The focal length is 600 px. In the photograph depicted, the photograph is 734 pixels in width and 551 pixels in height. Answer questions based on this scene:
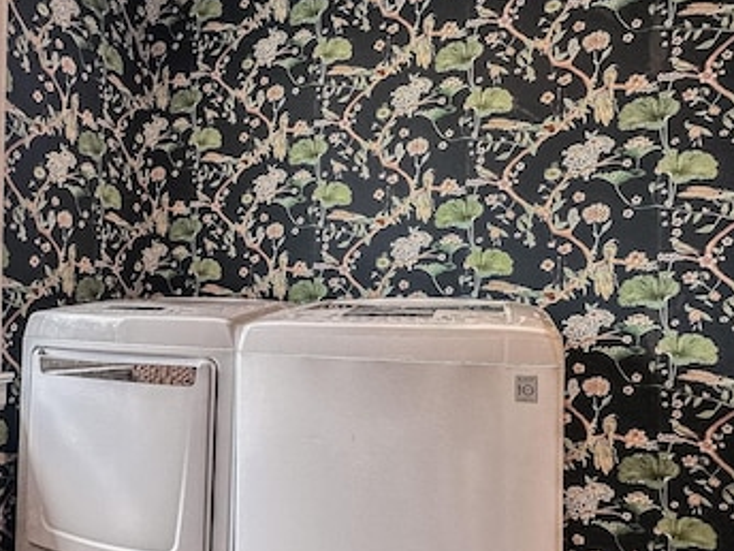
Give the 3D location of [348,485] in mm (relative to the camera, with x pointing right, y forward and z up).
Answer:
(-41, 1182, -421)

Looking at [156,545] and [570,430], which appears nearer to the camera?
[156,545]

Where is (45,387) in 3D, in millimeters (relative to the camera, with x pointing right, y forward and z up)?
(-815, 1400, -283)

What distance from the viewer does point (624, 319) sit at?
1738 mm

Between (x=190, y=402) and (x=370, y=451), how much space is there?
412 millimetres

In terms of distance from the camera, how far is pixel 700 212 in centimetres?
172

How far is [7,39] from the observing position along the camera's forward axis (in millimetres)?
1523

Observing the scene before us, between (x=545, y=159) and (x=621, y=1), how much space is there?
438 mm

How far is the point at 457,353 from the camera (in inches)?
45.4

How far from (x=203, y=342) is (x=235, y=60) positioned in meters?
1.18

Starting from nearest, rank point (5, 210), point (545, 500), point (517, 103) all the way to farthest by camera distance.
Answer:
point (545, 500) < point (5, 210) < point (517, 103)

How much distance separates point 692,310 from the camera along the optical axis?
1702 millimetres

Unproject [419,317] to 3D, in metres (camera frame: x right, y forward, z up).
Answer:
(0.10, 1.30, -0.09)

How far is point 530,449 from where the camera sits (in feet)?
3.66

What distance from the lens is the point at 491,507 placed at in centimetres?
111

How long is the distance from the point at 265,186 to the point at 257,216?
10 centimetres

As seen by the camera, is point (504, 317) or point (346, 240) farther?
point (346, 240)

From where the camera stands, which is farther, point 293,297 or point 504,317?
point 293,297

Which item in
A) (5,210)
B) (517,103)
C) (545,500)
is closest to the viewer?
(545,500)

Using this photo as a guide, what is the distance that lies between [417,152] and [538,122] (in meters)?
0.34

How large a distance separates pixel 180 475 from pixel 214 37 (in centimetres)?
154

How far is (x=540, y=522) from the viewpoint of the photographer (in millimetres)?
1108

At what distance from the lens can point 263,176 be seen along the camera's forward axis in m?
2.02
